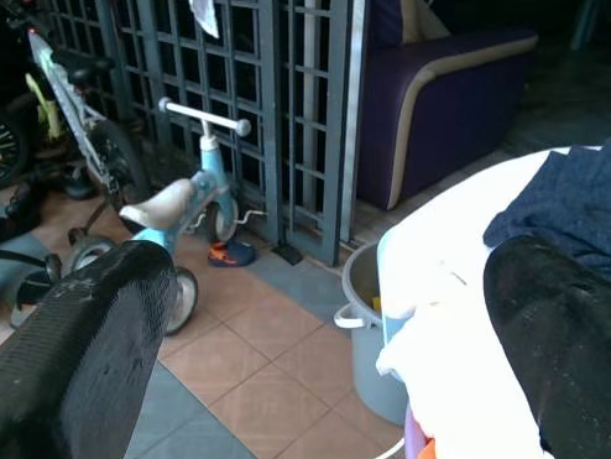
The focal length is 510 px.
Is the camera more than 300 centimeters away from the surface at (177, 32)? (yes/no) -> No.
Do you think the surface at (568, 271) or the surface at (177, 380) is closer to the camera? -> surface at (568, 271)
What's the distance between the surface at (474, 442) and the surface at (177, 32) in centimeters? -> 149.8
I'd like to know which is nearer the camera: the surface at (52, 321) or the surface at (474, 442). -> surface at (52, 321)
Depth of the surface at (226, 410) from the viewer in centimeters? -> 106.0
